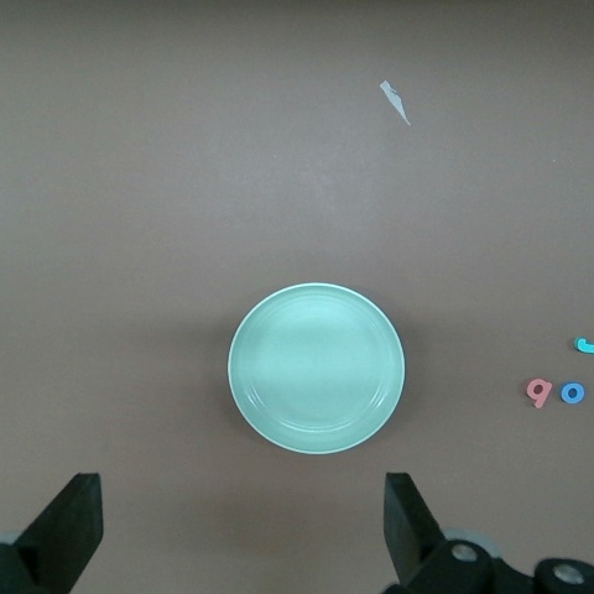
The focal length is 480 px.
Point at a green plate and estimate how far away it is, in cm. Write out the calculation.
Position in the image: (316, 368)
Edges: (228, 368), (404, 368)
Apparent span = 404 − 228 = 176 px
Real span ≈ 19.8 cm
Distance = focal length × real span ÷ apparent span = 480 × 19.8 ÷ 176 = 54.0 cm
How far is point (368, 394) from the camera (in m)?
0.558
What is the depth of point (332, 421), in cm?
56.6
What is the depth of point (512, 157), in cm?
51.9
